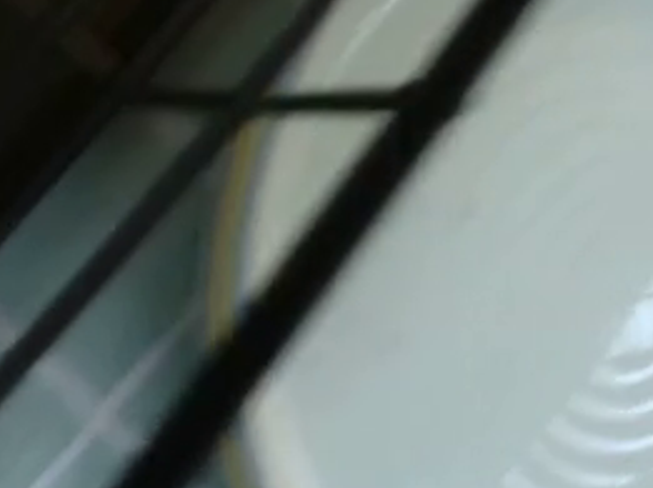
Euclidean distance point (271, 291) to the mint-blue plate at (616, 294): 7.8 cm
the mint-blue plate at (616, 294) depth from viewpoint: 30.6 cm
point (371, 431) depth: 27.9 cm
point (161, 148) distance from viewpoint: 28.1 cm
